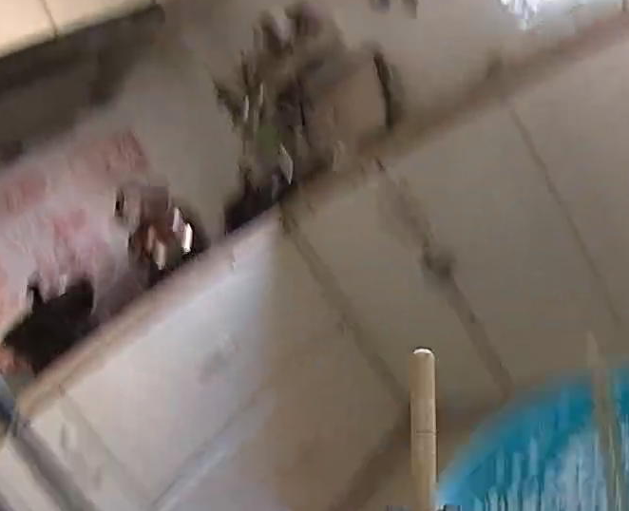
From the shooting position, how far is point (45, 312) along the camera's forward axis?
4.453 feet

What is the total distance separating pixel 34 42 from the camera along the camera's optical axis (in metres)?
1.39

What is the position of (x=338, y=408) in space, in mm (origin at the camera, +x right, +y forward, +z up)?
(62, 1544, -413)

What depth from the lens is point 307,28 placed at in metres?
1.88

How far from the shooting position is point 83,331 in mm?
1433

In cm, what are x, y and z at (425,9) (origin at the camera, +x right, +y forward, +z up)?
(29.9, 165.7, 76.2)

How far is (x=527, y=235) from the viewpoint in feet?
3.90

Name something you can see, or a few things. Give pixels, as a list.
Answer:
- teal cup (595, 506)
- long pale wooden chopstick (421, 430)

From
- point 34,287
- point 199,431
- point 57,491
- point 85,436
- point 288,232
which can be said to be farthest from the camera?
point 288,232

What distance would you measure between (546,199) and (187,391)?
898 mm

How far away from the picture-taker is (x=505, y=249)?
123.8 centimetres

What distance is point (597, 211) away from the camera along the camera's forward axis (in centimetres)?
106.0

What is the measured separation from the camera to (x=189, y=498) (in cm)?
121.5

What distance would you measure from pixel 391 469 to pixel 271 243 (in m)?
0.72

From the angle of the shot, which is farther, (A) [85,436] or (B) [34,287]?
(B) [34,287]

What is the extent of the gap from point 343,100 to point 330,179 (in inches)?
20.48

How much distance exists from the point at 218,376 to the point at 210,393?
0.05m

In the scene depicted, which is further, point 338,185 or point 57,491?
point 338,185
